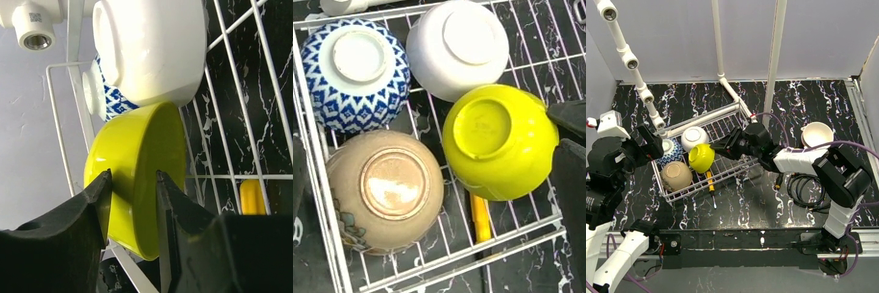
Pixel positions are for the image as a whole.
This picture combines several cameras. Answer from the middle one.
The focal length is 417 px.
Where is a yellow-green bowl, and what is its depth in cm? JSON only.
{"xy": [500, 141], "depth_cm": 35.8}
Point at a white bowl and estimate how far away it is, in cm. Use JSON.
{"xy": [458, 49], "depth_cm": 40.5}
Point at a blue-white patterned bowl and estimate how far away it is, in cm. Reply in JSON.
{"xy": [354, 74], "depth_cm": 36.1}
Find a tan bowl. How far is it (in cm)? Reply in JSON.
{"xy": [385, 189], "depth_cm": 33.5}
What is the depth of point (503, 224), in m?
0.473
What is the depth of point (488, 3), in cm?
54.7
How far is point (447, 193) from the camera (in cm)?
46.0
